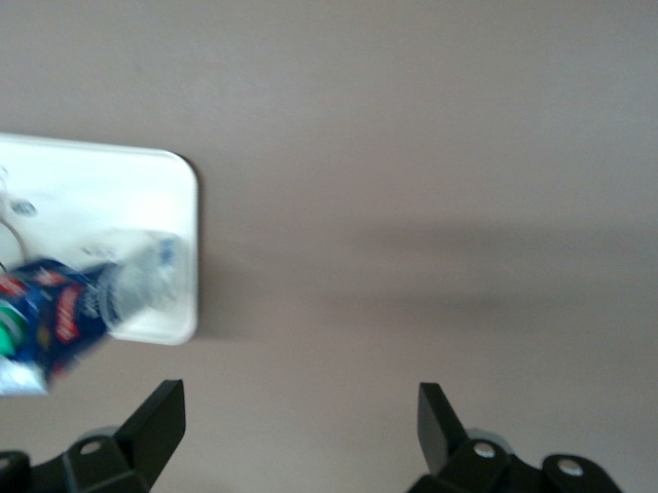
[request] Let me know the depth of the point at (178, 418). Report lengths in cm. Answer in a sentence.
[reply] From where the picture was taken, the point at (178, 418) is about 14.5 cm away.
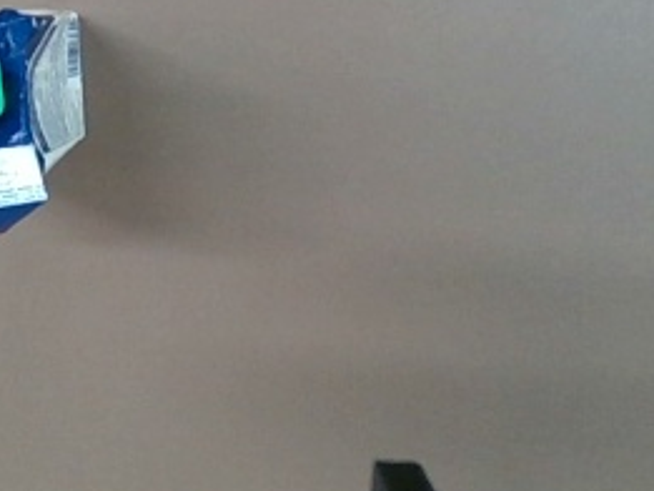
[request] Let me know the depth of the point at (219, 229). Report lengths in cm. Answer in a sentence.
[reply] From where the picture was taken, the point at (219, 229) is about 55.5 cm away.
